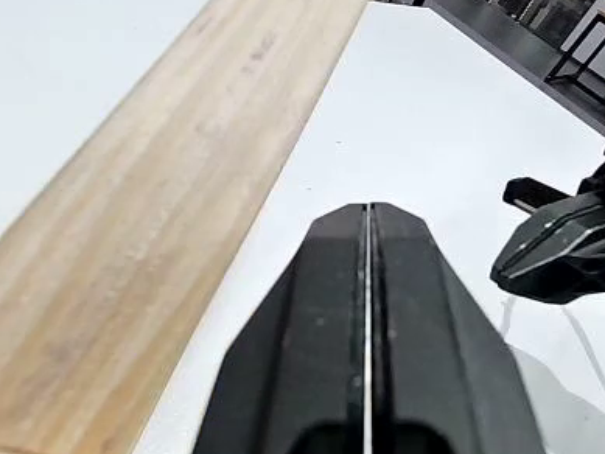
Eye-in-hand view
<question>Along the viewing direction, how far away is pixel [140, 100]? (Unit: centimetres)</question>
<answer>around 10.8 centimetres</answer>
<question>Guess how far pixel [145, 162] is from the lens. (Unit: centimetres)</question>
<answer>around 10.2 centimetres</answer>
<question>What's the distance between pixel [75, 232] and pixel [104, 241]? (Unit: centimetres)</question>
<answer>around 0.5 centimetres</answer>
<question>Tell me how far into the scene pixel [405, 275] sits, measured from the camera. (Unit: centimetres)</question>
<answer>around 6.9 centimetres</answer>
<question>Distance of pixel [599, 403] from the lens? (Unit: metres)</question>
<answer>around 0.309 metres</answer>
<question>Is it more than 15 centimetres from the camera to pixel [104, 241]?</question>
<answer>no</answer>
